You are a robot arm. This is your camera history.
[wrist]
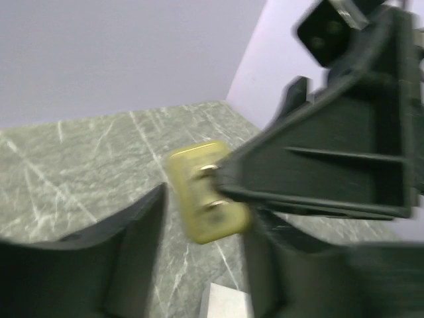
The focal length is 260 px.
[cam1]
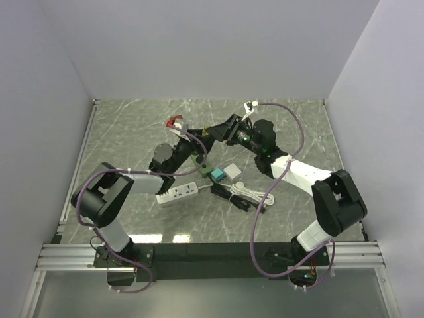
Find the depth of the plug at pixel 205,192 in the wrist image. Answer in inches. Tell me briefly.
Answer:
Its depth is about 4.1 in.
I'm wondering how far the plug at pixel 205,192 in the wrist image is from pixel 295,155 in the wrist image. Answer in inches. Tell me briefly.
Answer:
I'd say 1.6 in.
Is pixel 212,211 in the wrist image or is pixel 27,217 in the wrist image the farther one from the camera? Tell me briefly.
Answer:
It's pixel 27,217 in the wrist image.
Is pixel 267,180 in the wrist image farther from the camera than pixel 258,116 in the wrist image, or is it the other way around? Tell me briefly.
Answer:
Probably pixel 258,116 in the wrist image.
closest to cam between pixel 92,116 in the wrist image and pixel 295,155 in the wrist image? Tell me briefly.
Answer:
pixel 295,155 in the wrist image
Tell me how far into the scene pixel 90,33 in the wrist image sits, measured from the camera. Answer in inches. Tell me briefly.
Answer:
About 16.5 in from the camera.
